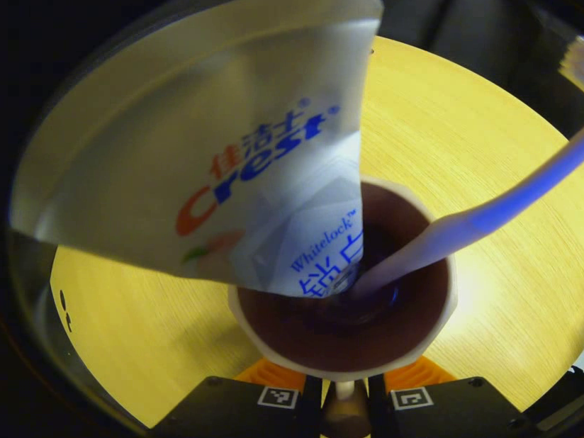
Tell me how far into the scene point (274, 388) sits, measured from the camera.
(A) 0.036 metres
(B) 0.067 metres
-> (B) 0.067 metres
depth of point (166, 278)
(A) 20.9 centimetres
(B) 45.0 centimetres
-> (A) 20.9 centimetres
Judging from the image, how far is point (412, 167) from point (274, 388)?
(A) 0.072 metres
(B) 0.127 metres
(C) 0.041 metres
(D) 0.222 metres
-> (D) 0.222 metres
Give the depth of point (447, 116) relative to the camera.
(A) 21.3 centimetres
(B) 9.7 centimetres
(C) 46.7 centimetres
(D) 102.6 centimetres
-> (A) 21.3 centimetres
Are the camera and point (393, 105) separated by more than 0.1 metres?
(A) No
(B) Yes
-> (B) Yes
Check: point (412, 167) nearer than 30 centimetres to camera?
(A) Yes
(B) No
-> (A) Yes
